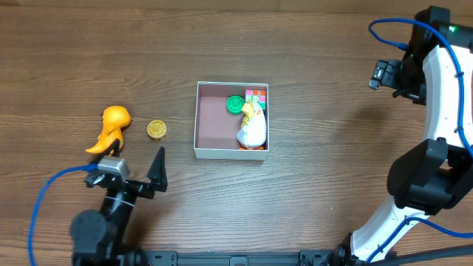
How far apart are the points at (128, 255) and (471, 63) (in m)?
0.665
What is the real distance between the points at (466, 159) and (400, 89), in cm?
26.4
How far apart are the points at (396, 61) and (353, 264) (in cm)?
44.5
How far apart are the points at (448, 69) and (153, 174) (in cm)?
52.6
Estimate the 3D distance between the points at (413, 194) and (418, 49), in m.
0.258
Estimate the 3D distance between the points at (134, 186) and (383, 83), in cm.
56.0
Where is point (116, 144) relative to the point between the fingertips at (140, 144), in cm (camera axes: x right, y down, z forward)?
-4.9, 0.0, 0.2
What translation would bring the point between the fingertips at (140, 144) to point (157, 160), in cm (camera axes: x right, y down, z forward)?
4.6, 3.0, -4.0
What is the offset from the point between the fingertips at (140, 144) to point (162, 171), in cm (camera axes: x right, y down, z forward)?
5.1, 5.3, -1.6
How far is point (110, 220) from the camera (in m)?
0.560
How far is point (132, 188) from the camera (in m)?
0.620
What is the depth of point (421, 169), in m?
0.486
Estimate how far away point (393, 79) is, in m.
0.735
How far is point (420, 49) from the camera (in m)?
0.591
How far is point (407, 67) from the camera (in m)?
0.665
